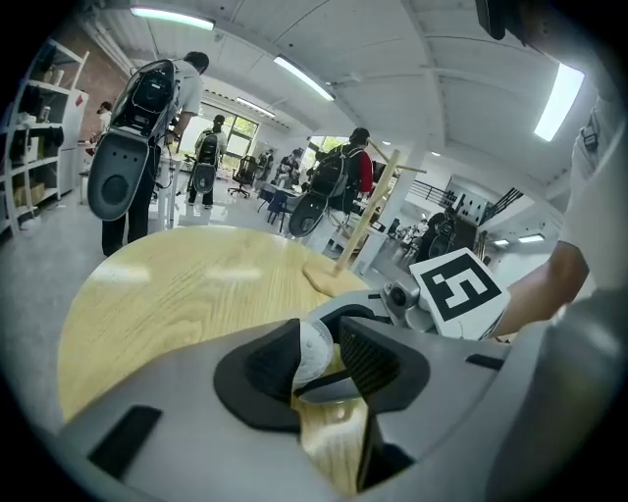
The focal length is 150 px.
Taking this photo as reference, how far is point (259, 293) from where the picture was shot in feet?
0.807

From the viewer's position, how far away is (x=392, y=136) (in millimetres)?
2582

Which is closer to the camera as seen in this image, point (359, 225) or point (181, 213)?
point (359, 225)

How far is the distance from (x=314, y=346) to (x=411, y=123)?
350.2cm

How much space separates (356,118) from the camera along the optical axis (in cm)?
261.4

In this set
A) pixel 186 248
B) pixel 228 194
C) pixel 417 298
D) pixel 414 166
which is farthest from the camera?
pixel 228 194

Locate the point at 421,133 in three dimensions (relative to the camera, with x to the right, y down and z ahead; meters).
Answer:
(2.069, -2.229, 2.091)

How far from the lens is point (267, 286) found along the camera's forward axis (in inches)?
10.61

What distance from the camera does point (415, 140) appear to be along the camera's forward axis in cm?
227.0

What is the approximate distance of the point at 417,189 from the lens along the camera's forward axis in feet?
22.488

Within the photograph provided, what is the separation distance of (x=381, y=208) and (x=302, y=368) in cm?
323.0

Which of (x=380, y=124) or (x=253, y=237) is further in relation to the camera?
(x=380, y=124)

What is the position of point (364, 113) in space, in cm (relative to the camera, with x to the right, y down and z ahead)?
(102.4, -282.2, 238.1)

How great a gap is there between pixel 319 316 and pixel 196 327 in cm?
15.7

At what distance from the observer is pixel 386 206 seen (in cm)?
272.4

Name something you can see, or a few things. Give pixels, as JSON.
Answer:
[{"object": "clear lid", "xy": [312, 352]}]

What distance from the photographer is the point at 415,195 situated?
273.88 inches

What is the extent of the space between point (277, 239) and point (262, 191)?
2834mm
